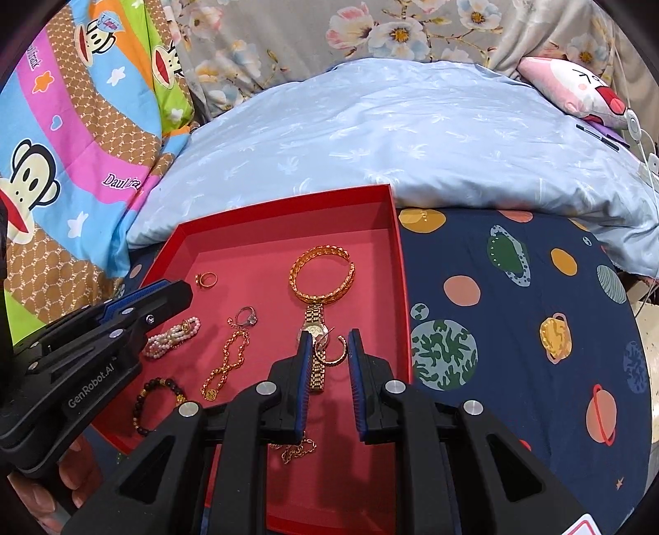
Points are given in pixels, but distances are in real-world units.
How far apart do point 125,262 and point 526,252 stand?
55.3 cm

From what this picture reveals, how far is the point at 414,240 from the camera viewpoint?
0.222 m

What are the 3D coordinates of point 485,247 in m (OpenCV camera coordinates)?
(0.140, -0.027, 0.200)

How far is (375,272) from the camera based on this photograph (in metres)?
0.210

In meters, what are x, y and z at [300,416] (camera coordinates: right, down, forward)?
(-0.009, 0.044, 0.071)

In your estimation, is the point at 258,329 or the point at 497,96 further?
the point at 497,96

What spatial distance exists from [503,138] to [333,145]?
256 mm

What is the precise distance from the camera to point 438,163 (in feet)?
0.789

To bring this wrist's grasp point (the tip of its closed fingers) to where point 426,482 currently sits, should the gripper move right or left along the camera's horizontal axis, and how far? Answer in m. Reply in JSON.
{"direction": "right", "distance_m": 0.021}

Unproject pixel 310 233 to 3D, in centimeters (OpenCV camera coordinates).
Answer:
(-2.0, -4.4, 25.3)

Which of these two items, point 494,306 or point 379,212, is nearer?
point 494,306

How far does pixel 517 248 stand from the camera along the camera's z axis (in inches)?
7.46

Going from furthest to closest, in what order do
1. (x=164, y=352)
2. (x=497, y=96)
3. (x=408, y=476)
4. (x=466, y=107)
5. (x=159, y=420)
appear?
1. (x=497, y=96)
2. (x=466, y=107)
3. (x=164, y=352)
4. (x=159, y=420)
5. (x=408, y=476)

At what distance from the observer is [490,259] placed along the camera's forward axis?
7.49 inches

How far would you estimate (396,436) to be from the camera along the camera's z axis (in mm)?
67

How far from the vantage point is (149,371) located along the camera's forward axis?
0.192 m

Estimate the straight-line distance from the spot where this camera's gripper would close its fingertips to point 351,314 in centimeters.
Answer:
6.3

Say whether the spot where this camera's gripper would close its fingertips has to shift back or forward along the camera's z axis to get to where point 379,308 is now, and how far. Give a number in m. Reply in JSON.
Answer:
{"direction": "forward", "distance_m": 0.058}

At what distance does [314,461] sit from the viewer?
12.7 centimetres

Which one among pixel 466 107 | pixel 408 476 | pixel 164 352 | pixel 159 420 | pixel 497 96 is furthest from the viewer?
pixel 497 96

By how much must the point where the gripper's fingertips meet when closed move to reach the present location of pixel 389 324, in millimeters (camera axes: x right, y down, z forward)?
(41, -3, 47)

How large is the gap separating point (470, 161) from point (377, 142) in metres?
0.125

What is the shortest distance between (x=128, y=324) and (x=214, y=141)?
1.933 ft

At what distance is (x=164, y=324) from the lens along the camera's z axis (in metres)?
0.228

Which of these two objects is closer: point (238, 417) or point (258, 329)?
point (238, 417)

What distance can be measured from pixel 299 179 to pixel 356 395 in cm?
25.0

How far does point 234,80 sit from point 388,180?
3.231ft
